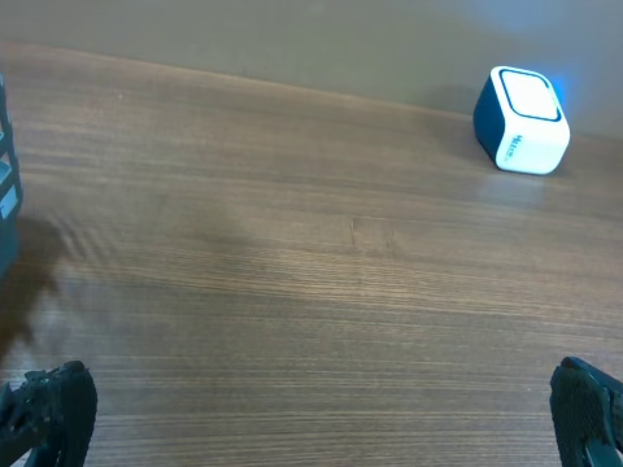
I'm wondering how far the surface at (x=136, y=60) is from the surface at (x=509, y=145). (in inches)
About 19.2 inches

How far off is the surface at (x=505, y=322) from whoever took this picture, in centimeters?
About 32.1 centimeters

